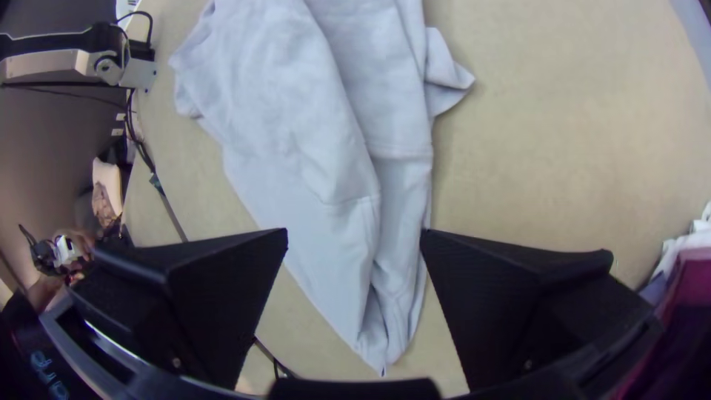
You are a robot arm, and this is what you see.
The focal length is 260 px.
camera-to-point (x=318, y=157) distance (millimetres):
153
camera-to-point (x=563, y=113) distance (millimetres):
148
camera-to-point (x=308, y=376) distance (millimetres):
263
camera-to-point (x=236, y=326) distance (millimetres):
65
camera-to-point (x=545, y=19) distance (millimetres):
140
